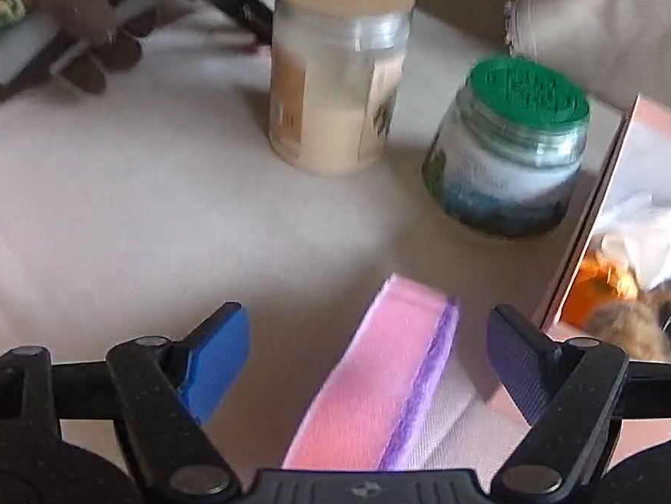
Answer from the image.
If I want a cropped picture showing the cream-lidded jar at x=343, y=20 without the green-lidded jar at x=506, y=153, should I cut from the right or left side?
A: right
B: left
A: right
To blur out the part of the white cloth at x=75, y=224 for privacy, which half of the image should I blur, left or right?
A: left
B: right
A: left
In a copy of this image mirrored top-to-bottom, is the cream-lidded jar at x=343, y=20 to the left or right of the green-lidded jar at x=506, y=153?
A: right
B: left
B: left
